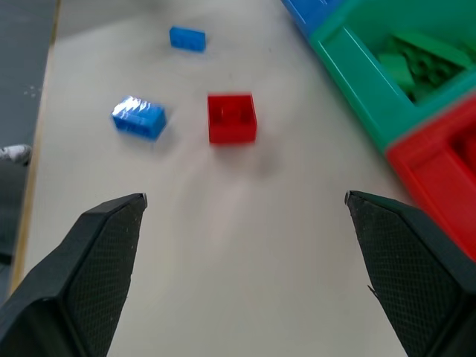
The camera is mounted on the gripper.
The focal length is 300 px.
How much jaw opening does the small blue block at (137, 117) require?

~0.024 metres

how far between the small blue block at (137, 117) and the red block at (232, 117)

~0.064 metres

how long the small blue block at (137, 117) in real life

~0.035 metres

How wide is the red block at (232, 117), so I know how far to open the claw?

~0.031 metres

